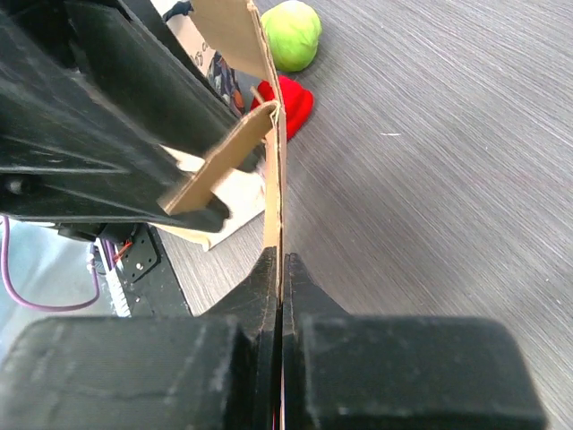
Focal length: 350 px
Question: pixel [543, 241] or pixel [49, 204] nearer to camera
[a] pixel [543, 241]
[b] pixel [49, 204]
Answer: b

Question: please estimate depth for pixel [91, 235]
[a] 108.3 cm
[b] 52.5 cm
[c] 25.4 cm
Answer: b

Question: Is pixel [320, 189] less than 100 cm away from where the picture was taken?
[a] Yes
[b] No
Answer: a

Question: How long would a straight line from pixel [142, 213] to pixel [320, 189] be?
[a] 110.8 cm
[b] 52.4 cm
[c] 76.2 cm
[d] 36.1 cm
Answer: d

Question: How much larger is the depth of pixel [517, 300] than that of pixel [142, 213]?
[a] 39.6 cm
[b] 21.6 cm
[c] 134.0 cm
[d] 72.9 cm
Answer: b

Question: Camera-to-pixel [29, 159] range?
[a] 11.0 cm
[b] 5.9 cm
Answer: a

